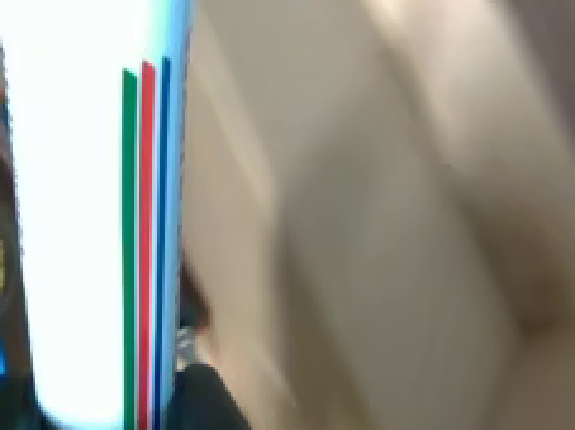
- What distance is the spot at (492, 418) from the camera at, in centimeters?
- I'd say 26.1 centimeters.
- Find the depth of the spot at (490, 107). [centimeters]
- I'd estimate 31.1 centimeters.
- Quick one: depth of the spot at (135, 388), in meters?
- It's 0.080 meters away.
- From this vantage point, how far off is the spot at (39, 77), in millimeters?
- The spot at (39, 77) sits about 62 millimeters away.
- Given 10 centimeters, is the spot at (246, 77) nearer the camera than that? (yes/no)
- No.
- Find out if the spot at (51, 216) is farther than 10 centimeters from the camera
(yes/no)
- No.
